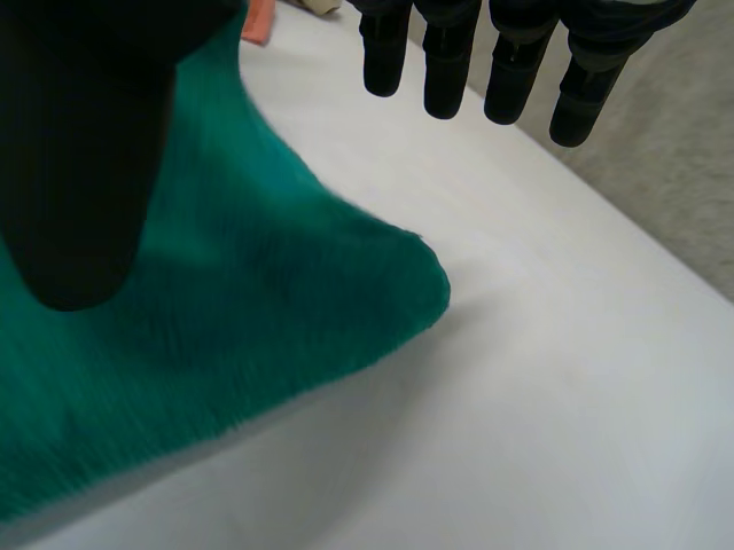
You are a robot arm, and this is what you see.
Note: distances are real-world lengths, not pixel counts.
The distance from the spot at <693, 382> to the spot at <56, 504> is 36cm.
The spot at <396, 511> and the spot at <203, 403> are 7cm apart.
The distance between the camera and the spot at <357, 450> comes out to 16cm.
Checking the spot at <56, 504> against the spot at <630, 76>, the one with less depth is the spot at <56, 504>.
